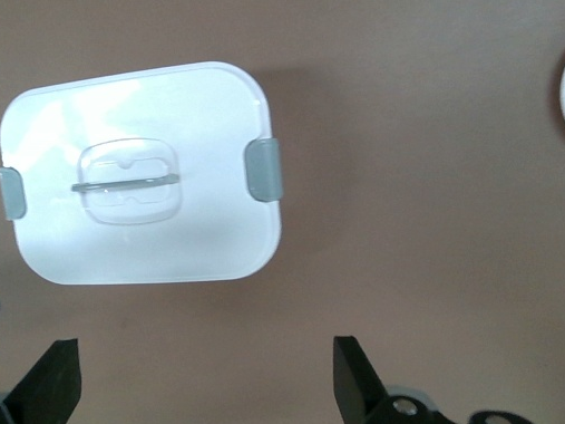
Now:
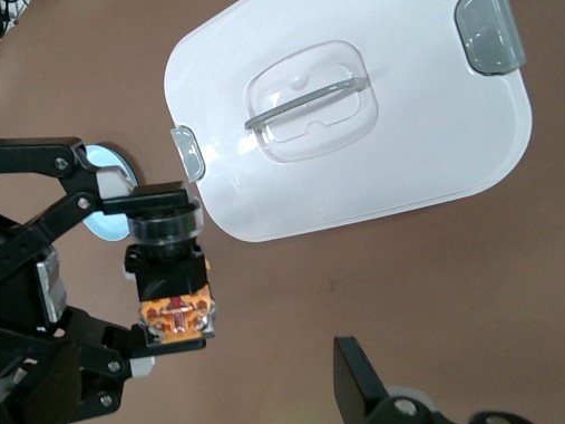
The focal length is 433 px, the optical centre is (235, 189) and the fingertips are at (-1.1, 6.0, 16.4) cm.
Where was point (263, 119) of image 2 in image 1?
[89, 186]
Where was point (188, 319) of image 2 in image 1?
out of view
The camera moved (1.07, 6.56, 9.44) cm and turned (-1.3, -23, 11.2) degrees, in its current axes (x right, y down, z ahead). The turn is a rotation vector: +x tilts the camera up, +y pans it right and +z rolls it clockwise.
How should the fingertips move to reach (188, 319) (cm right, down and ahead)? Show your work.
Match in image 1: out of view, so can't triangulate
Estimated depth ≈ 22.6 cm
Right of the camera = (x - centre x) · depth / focal length = (188 - 235) · 22.6 / 433 = -2.5 cm
Down from the camera = (y - centre y) · depth / focal length = (319 - 189) · 22.6 / 433 = 6.8 cm
Offset = (right, down, depth) - fingertips = (-2.5, 6.8, 22.6) - (-1.1, 6.0, 16.4) = (-1.4, 0.8, 6.2) cm
Between the fingers? no
